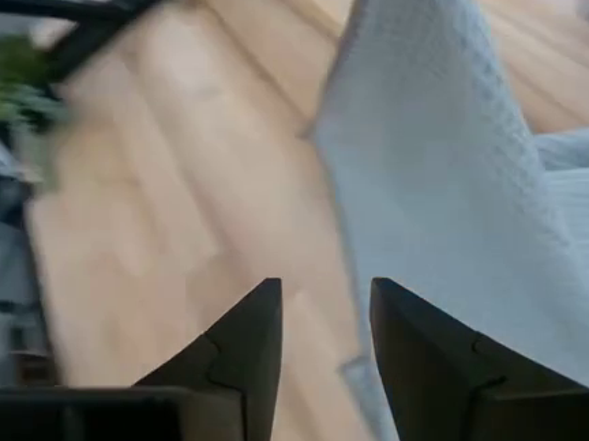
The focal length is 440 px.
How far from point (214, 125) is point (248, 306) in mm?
420

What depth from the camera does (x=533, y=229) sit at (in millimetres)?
257

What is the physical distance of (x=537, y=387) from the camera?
0.193 ft

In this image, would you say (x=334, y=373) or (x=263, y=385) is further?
(x=334, y=373)

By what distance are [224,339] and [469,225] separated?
24.9 cm

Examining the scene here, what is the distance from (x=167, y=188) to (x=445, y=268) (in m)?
0.30

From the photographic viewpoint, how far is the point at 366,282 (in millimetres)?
340

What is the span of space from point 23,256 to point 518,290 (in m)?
0.51

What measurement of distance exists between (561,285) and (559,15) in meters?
0.27

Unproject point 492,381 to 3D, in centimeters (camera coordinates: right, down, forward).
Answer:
(2.7, 2.2, 6.0)

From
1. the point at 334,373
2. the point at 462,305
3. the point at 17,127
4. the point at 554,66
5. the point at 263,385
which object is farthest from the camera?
the point at 17,127

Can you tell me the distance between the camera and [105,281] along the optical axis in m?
0.45

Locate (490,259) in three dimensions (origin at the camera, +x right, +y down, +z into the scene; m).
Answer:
(0.123, 0.024, 0.279)

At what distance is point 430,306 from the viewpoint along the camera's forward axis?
0.289 feet

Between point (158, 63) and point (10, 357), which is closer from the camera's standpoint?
point (10, 357)

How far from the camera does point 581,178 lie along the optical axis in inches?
11.96

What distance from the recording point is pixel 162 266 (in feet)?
1.40

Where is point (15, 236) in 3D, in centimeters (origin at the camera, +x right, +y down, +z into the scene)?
(-34.1, 1.9, 53.5)

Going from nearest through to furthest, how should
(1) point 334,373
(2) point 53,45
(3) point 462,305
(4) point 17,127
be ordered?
(3) point 462,305 → (1) point 334,373 → (4) point 17,127 → (2) point 53,45

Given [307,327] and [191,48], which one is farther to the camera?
[191,48]

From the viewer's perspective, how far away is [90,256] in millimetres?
469

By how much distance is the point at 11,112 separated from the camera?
0.54 meters

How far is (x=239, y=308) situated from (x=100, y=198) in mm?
468
